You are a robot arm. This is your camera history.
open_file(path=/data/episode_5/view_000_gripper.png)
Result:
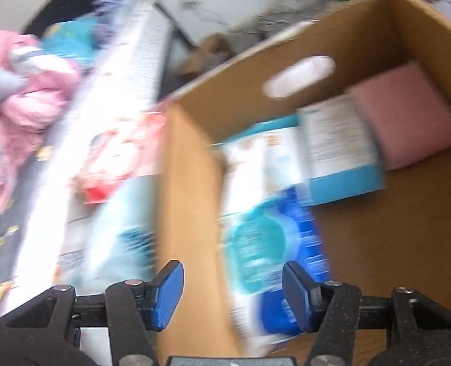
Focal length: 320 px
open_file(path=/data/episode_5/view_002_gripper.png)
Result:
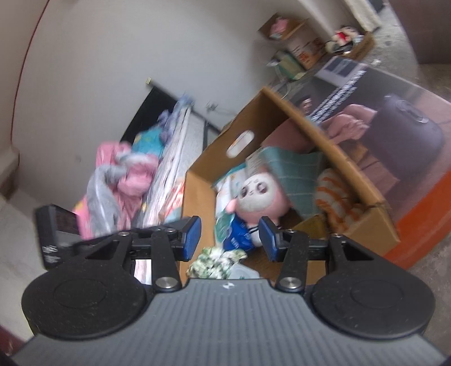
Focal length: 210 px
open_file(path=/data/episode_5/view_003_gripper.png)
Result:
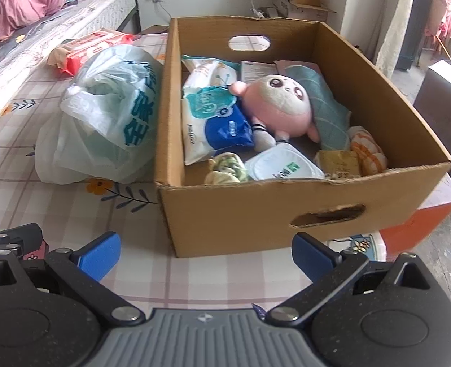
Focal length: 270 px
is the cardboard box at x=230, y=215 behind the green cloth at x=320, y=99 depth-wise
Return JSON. {"result": false}
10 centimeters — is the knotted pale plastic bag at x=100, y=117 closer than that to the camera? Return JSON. {"result": false}
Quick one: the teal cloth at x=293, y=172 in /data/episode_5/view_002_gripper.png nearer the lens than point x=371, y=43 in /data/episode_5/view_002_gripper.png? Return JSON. {"result": true}
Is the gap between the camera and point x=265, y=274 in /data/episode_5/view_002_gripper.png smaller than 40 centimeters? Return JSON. {"result": true}
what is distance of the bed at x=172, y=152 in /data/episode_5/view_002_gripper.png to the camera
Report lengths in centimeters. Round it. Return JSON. {"result_cm": 129}
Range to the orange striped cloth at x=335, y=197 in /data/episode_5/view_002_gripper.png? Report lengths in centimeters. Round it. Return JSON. {"result_cm": 22}
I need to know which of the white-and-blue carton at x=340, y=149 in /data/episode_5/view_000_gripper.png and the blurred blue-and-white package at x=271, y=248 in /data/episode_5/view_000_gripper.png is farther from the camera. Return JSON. {"result": "white-and-blue carton"}
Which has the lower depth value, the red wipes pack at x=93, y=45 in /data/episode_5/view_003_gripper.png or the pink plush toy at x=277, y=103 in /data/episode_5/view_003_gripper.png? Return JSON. {"result": "pink plush toy"}
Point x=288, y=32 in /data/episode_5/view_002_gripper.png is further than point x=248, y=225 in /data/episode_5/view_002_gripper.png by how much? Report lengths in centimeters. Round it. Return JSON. {"result_cm": 97}
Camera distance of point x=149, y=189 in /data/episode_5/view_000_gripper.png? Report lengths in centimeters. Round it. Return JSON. {"result_cm": 33}
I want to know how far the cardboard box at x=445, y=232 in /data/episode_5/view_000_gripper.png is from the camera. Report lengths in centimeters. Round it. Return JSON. {"result_cm": 22}
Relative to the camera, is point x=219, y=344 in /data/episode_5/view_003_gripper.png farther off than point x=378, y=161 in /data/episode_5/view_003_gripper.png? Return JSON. {"result": false}
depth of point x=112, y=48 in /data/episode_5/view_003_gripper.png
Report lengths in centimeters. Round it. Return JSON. {"result_cm": 32}
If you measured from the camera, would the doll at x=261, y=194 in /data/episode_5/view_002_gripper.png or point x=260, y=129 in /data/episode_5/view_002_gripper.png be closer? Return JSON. {"result": "doll at x=261, y=194 in /data/episode_5/view_002_gripper.png"}
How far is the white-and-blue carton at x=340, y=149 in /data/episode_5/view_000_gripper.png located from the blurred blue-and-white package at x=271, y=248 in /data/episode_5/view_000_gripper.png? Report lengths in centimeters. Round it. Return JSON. {"result_cm": 13}
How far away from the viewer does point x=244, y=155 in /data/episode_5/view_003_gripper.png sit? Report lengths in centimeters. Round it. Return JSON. {"result_cm": 32}
